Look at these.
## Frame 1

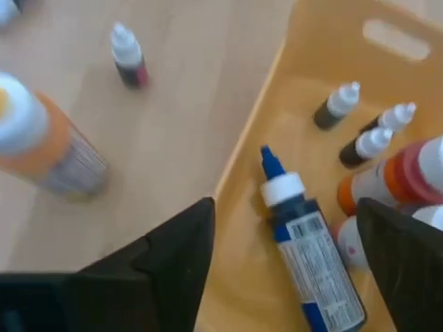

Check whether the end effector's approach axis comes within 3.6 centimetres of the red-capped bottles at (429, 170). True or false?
False.
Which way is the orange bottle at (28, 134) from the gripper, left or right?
left
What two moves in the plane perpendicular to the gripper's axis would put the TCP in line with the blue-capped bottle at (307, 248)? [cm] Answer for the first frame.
About 1.9 centimetres right and 4.6 centimetres down.
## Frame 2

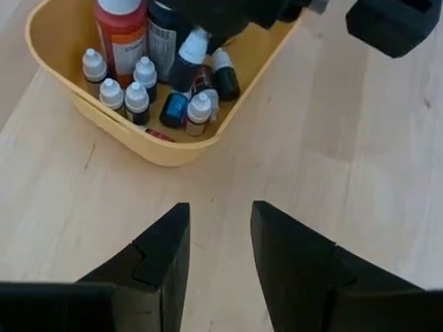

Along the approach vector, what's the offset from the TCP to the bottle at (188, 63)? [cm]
Around 13.7 centimetres forward.
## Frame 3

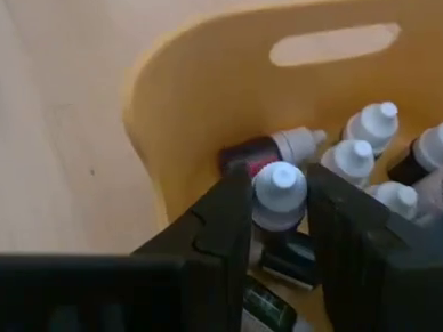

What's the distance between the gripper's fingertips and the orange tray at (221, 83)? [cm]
It measures 4.1 centimetres.
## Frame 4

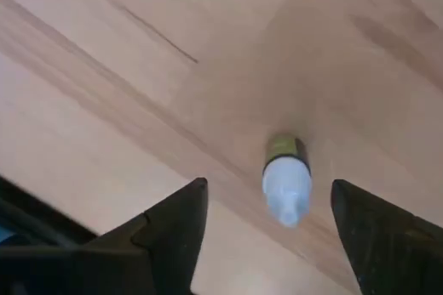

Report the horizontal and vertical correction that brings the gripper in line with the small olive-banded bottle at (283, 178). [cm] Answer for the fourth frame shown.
Translate 0.2 centimetres right and 1.1 centimetres up.
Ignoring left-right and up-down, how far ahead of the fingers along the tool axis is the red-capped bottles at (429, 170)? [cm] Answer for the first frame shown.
About 3.6 centimetres along the axis.
